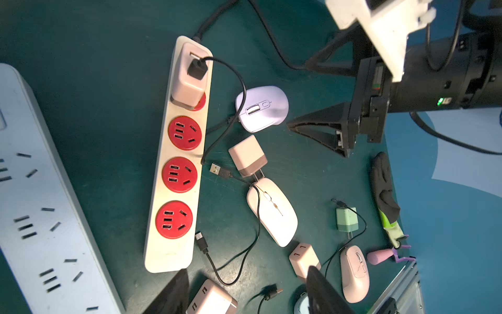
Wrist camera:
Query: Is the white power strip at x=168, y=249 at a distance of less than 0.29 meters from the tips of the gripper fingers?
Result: yes
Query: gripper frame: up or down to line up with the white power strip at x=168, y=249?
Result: down
